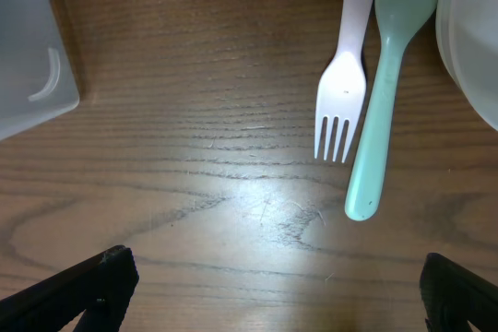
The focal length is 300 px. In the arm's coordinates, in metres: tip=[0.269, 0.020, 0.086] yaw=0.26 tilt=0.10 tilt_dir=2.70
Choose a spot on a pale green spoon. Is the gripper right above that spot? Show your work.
Pale green spoon: pixel (402, 14)
Where the gripper would land: (286, 164)
Gap right in the picture ~ 0.056 m
Gap up in the picture ~ 0.082 m
Picture right, in the arm's axes = (cos(yaw), sin(yaw)) = (cos(0.26), sin(0.26)) = (0.966, 0.257)
Picture up, in the arm's axes = (-sin(yaw), cos(yaw)) = (-0.257, 0.966)
Move = gap right * picture right + gap up * picture up = 0.056 * (0.966, 0.257) + 0.082 * (-0.257, 0.966) = (0.033, 0.094) m
New position = tip + move = (0.269, 0.020) + (0.033, 0.094) = (0.302, 0.114) m
Distance to move = sqrt(0.033**2 + 0.094**2) = 0.100 m
Lined up (within 0.02 m)? 0.100 >= 0.02, so no
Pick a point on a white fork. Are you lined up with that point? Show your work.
White fork: pixel (343, 81)
Where the gripper would land: (286, 164)
Gap right in the picture ~ 0.030 m
Gap up in the picture ~ 0.050 m
Picture right, in the arm's axes = (cos(yaw), sin(yaw)) = (cos(0.26), sin(0.26)) = (0.966, 0.257)
Picture up, in the arm's axes = (-sin(yaw), cos(yaw)) = (-0.257, 0.966)
Move = gap right * picture right + gap up * picture up = 0.030 * (0.966, 0.257) + 0.050 * (-0.257, 0.966) = (0.016, 0.056) m
New position = tip + move = (0.269, 0.020) + (0.016, 0.056) = (0.285, 0.076) m
Distance to move = sqrt(0.016**2 + 0.056**2) = 0.058 m
Lined up (within 0.02 m)? 0.058 >= 0.02, so no
